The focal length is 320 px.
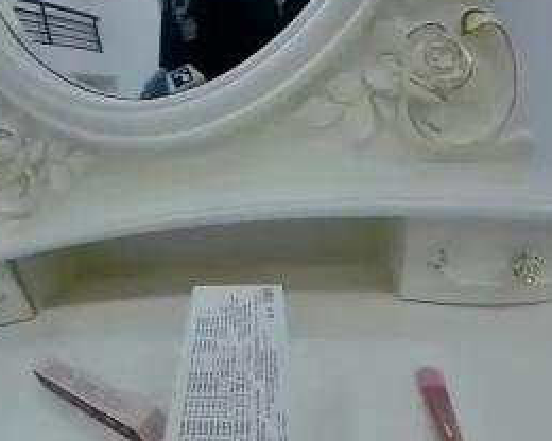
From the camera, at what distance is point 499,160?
31.0 cm

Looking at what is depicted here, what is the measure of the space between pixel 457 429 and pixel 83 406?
0.731ft

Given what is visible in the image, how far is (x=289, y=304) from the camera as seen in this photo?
0.274m

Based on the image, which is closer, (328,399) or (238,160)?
(328,399)

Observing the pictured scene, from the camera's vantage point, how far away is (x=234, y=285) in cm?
31.9

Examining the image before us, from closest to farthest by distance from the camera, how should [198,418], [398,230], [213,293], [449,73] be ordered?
[198,418], [213,293], [398,230], [449,73]

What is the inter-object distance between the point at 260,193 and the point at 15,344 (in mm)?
291

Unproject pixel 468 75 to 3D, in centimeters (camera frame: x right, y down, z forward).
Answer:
(17.9, -14.3, 28.8)

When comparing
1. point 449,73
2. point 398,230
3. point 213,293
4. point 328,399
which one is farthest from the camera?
point 449,73

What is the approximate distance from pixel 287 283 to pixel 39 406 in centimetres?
24.2

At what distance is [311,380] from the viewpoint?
0.599 feet

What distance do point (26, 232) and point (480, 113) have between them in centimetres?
49.1

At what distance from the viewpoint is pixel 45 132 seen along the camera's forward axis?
344 mm

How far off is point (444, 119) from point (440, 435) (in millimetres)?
280

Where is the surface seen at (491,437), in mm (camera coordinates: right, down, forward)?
(118, 104, 127)

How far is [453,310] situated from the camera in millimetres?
239

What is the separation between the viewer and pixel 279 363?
11.4cm

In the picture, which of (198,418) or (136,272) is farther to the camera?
(136,272)

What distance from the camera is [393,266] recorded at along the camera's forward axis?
273mm

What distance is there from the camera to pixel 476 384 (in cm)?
16.4

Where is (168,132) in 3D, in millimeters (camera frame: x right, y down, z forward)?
(-109, -95, 332)

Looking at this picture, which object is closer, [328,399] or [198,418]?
[198,418]

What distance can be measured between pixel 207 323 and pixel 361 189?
0.181 metres
